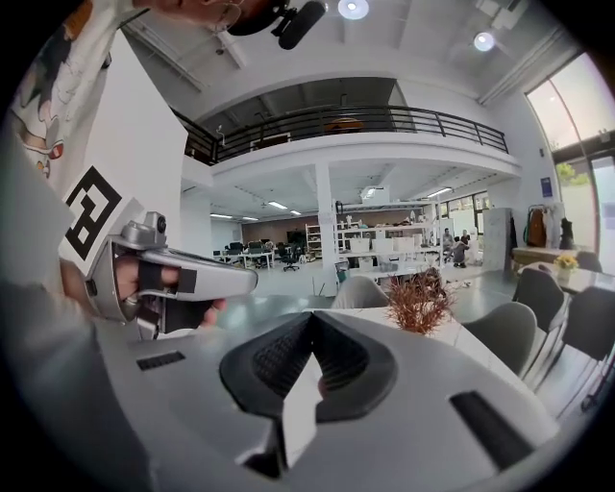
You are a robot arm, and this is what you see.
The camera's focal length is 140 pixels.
Give me the depth of the surface at (324, 319). I need it in cm. Round it. Say it as you would aloud. Nine centimetres
Give me the depth of the surface at (381, 145). I need it in cm. Round it. Say it as you would aloud. Two hundred eight centimetres
Give me the depth of the surface at (319, 144). I need it in cm. Round it. Say it as you would aloud. Two hundred twenty-one centimetres
Give me the depth of the surface at (350, 282). I need it in cm. Round it. Say it as you would aloud. One hundred three centimetres
Give me the depth of the surface at (208, 178). I need it in cm. Round it. Say it as you would aloud. Two hundred sixty-seven centimetres
